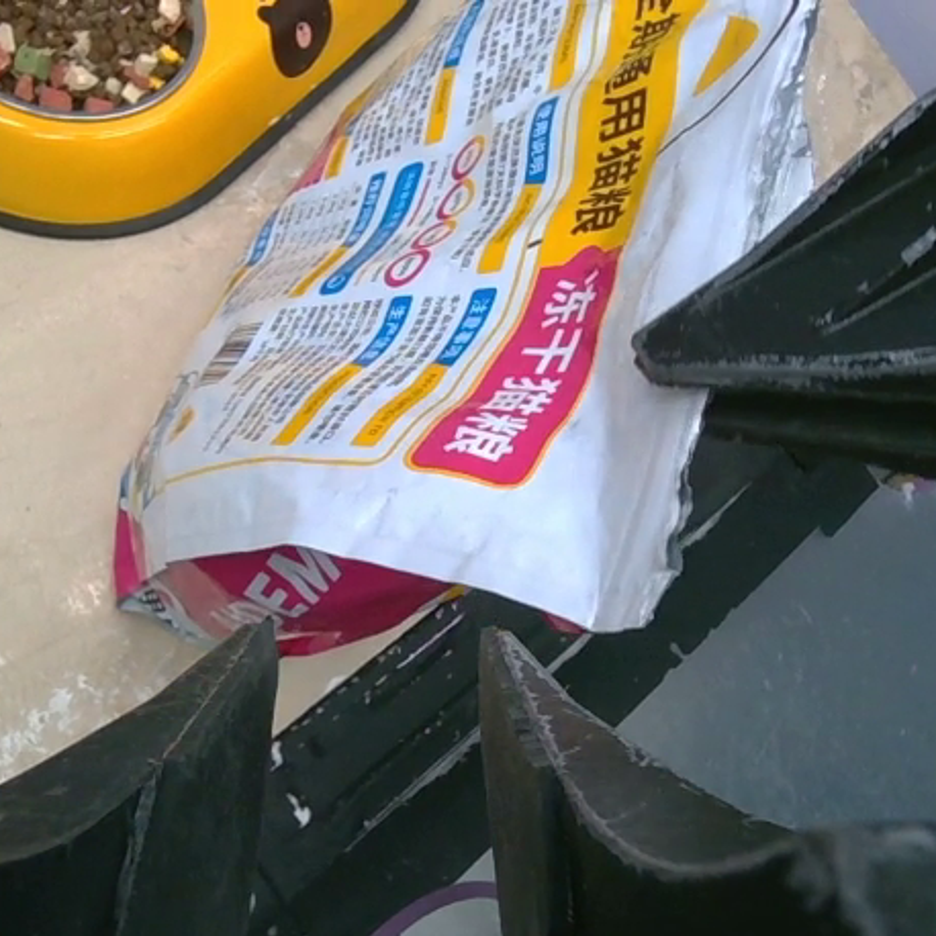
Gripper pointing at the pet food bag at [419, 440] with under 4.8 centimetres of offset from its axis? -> yes
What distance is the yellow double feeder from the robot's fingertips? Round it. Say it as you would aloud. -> thirty-seven centimetres
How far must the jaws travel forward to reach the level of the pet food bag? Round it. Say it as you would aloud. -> seven centimetres
